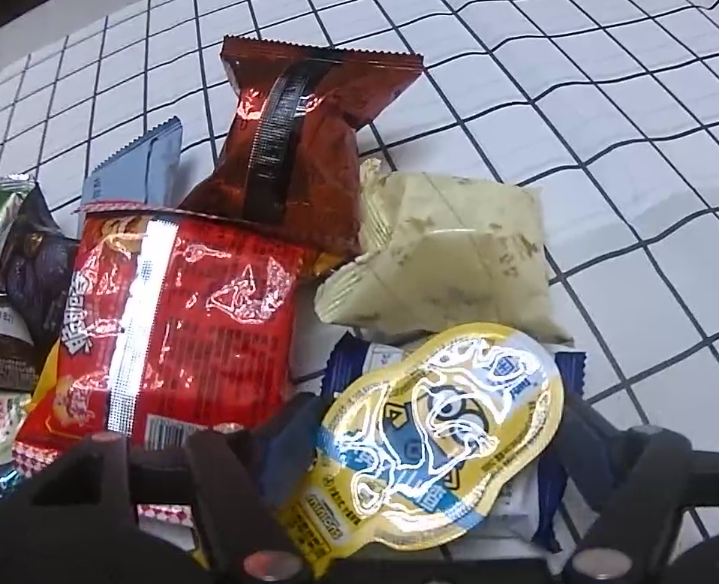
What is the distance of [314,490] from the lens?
13.5 cm

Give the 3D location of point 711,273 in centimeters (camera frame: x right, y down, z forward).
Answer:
(13.5, -0.7, 18.6)

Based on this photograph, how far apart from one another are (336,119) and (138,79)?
7.56 inches

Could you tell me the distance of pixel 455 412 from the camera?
0.452ft

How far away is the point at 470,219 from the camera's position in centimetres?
16.4

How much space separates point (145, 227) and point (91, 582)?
138mm

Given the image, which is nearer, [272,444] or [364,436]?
[272,444]

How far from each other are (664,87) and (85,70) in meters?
0.37

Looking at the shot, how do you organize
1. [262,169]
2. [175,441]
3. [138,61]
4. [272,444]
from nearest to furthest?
[272,444], [175,441], [262,169], [138,61]

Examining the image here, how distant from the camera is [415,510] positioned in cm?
12.7

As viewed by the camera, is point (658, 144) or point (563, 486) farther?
point (658, 144)

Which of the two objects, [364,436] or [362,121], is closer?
[364,436]

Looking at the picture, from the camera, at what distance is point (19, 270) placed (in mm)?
206

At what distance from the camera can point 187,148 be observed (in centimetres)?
27.1

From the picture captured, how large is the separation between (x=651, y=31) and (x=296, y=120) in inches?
8.89

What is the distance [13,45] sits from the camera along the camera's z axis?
0.41m

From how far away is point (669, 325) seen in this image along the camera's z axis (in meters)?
0.18

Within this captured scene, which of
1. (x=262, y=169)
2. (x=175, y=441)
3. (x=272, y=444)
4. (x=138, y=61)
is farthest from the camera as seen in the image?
(x=138, y=61)

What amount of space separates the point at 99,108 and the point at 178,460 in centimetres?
29.2

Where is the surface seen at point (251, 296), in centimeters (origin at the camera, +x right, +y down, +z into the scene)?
(-3.3, 0.1, 17.1)

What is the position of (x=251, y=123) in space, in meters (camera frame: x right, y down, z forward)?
(-0.039, -0.058, 0.189)

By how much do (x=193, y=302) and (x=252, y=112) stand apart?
7.1 cm

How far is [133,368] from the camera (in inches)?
6.26
